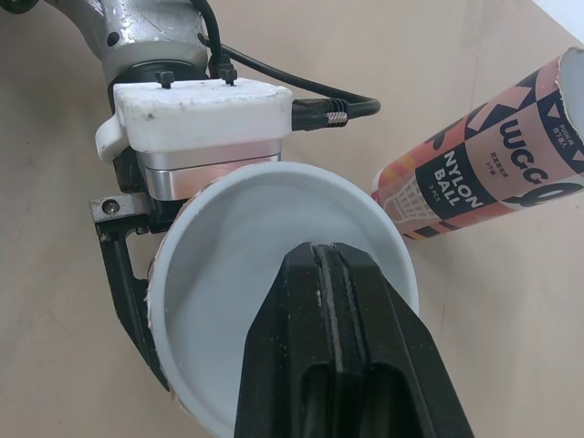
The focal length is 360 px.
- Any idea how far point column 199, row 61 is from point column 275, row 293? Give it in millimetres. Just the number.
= 131
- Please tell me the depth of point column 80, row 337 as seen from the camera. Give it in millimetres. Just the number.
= 181
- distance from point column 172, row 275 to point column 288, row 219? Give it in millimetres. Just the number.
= 34
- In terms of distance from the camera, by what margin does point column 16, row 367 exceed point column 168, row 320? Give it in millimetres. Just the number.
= 86
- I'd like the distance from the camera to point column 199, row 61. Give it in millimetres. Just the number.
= 164
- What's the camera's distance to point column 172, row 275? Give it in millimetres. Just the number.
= 83
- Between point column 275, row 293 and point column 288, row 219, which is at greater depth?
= point column 288, row 219
